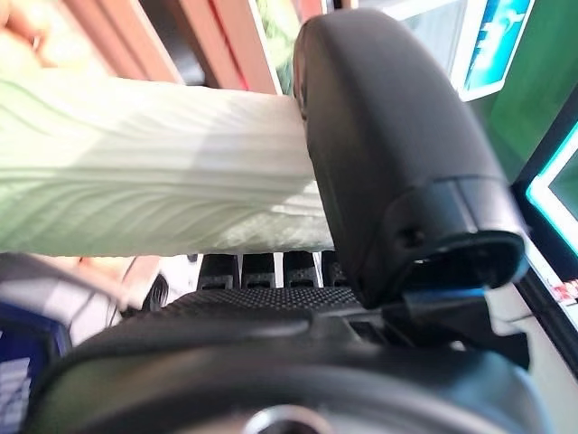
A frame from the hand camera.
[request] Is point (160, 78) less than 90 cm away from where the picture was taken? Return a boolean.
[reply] true
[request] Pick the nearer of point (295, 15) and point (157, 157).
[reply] point (157, 157)
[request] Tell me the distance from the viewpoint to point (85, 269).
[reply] 40.2 cm
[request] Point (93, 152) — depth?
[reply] 10.3 cm
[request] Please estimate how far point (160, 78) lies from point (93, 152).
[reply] 48.4 cm
